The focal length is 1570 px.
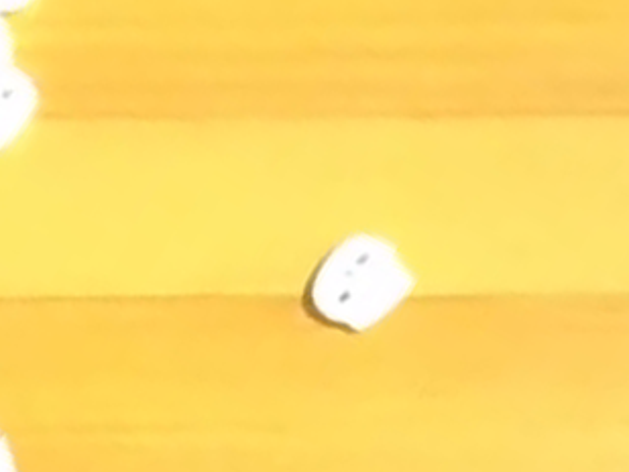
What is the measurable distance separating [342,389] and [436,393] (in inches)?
0.89

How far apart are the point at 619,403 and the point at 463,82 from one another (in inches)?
3.69

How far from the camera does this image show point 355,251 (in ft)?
1.252

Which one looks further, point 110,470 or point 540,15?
point 540,15

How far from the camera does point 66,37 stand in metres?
0.411

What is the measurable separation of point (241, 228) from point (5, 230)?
5.9 cm

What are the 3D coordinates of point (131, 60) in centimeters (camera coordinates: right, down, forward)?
(-4.7, -4.6, 40.9)

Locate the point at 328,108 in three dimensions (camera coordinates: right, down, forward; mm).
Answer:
(4, -33, 404)

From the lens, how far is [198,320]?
38.6 cm

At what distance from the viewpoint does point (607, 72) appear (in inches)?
15.87

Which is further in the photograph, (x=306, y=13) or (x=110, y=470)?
(x=306, y=13)

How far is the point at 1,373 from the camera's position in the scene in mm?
377

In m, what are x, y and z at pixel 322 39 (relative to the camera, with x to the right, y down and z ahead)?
(0.002, -0.051, 0.412)

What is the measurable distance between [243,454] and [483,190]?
0.295 feet

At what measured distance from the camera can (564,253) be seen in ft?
1.264

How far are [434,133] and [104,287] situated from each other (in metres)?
0.092

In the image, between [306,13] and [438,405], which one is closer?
[438,405]

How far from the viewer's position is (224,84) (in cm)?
40.7

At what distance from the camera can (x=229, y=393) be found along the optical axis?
376mm

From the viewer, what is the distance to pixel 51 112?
0.404 meters
